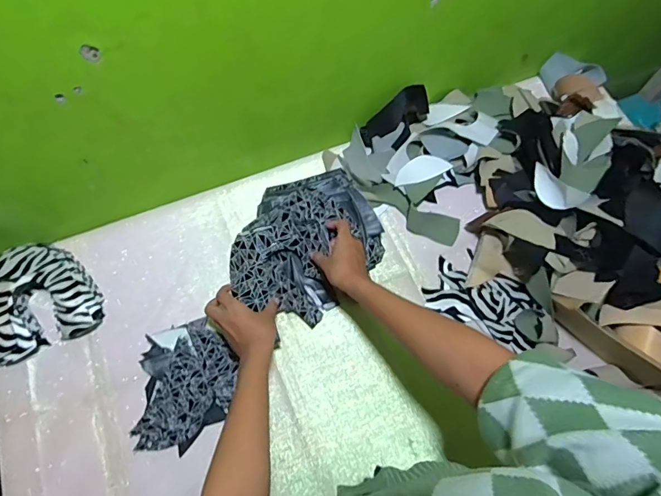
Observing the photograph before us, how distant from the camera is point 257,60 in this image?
1.935 feet

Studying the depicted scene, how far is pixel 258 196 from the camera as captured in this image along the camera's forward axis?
0.81m

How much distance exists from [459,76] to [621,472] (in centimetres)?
72.1

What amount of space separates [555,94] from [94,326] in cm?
92.9

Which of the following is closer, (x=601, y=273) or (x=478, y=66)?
(x=601, y=273)

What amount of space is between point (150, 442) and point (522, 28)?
90.8 centimetres

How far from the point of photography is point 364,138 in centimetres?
81.5

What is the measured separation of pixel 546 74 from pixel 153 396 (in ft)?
3.02

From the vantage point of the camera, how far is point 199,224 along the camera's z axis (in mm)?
796

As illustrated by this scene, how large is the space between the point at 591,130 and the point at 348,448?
0.63 metres

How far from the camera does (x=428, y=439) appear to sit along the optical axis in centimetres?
66.0

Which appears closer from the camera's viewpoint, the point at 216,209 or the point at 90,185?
the point at 90,185

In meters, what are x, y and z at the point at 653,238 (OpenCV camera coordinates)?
(0.448, -0.013, 0.635)

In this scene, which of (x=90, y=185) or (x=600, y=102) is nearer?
(x=90, y=185)

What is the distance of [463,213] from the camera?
79.9cm

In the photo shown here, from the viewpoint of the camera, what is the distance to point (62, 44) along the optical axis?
488mm

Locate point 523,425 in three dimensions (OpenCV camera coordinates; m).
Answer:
(0.148, 0.137, 0.347)

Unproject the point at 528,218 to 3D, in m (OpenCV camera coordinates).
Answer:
(0.306, -0.046, 0.698)

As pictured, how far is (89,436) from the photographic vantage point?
65.7 cm

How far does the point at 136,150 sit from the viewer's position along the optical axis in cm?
65.5

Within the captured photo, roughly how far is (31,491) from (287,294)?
0.46 metres
